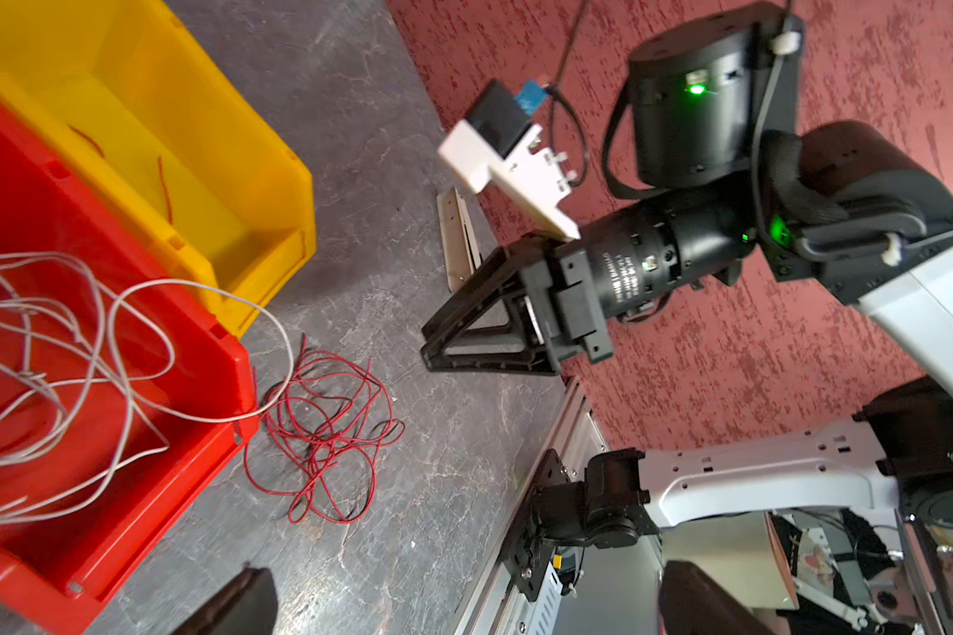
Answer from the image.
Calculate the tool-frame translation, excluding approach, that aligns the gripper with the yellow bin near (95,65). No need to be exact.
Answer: Left: 24 cm; up: 13 cm
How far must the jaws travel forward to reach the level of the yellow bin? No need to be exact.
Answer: 26 cm
